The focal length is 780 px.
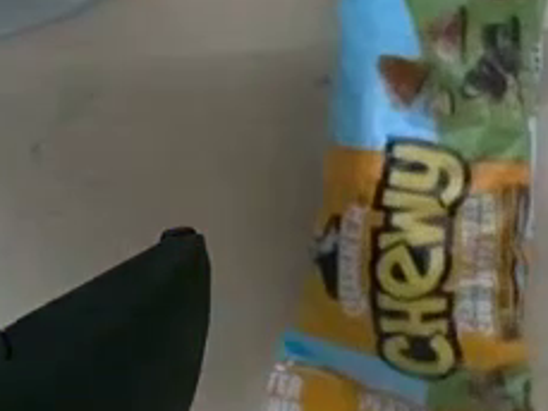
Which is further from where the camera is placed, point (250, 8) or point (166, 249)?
point (250, 8)

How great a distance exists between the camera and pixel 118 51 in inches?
5.29

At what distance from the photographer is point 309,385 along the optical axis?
0.124m

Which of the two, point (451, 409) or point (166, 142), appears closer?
point (451, 409)

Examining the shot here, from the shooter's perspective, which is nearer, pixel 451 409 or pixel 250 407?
pixel 451 409

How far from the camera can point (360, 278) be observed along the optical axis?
11.2 centimetres

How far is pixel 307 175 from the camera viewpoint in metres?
0.131

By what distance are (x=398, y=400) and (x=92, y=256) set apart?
0.187 ft

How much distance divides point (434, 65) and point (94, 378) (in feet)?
0.199

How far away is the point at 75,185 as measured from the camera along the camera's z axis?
0.138m

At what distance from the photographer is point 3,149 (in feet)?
0.457

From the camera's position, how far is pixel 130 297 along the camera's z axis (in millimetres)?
86

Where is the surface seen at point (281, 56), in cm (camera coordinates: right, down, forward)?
(0.2, -2.5, 13.0)

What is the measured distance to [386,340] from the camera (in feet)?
0.370

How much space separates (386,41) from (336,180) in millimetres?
21

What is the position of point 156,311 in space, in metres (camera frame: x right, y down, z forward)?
(-0.012, 0.011, 0.088)

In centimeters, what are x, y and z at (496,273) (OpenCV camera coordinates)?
(3.2, 1.0, 11.0)

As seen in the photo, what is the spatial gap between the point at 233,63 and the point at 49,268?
47mm

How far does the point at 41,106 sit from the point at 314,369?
0.063m

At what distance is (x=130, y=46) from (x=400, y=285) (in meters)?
0.061

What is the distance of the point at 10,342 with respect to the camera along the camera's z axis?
0.077 meters
